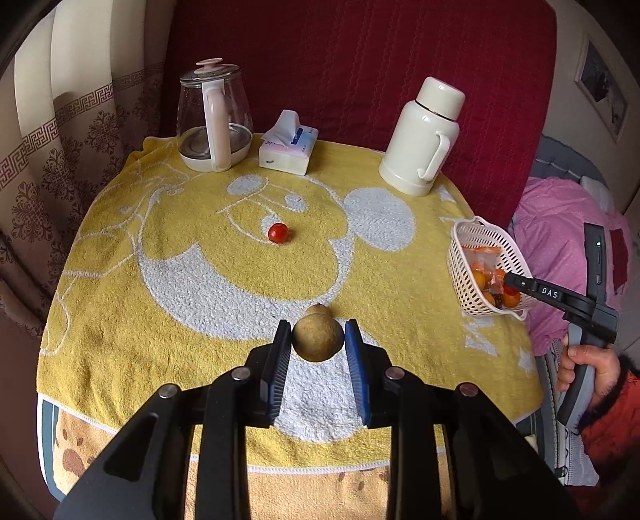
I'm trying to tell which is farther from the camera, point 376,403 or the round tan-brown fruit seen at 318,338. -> the round tan-brown fruit seen at 318,338
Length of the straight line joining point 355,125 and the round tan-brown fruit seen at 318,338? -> ~92.0 centimetres
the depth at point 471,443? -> ~4.2 centimetres
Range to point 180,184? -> ~37.0 centimetres
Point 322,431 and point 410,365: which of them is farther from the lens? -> point 410,365
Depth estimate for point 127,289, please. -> ~24.6 centimetres
